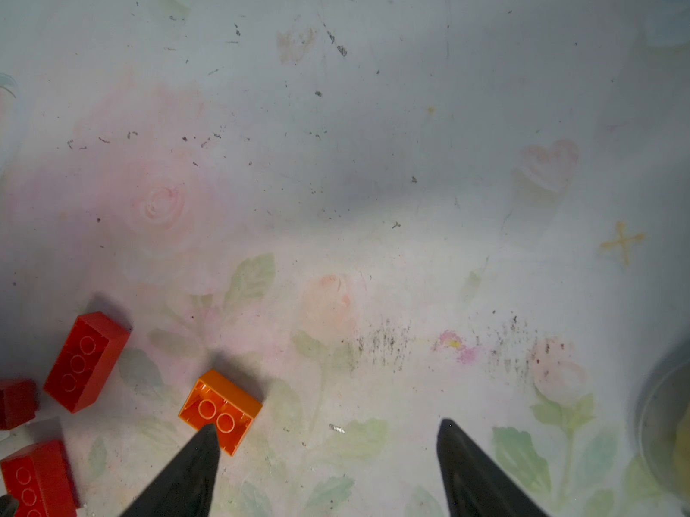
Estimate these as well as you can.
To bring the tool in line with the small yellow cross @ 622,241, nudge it right.
